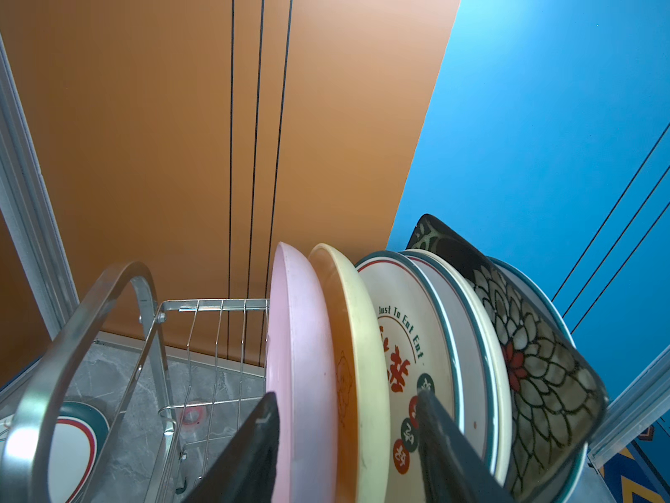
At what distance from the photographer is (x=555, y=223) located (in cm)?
43.6

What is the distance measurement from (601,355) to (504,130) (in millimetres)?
489

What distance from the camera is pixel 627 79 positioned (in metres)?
0.339

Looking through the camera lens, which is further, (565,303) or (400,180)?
(565,303)

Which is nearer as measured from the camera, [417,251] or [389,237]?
[417,251]

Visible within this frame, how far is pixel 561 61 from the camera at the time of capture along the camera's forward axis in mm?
340

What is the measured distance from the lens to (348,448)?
0.131 m

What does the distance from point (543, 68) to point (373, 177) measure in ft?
0.835

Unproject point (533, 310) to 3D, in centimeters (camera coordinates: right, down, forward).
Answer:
(11.7, 3.2, 16.1)

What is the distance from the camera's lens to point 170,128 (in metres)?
0.437

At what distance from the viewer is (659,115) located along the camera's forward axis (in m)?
0.352

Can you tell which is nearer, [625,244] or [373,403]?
[373,403]

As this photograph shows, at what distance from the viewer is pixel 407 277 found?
21.0 centimetres

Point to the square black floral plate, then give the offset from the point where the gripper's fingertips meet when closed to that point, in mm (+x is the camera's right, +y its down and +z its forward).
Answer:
(539, 370), offset (121, 19, 71)

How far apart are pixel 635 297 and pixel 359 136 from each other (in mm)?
558

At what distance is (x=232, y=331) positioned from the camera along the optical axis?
2.054 feet

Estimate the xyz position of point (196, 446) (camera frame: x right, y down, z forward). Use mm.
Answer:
(-232, 308, 498)

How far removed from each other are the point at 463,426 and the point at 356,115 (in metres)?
0.371
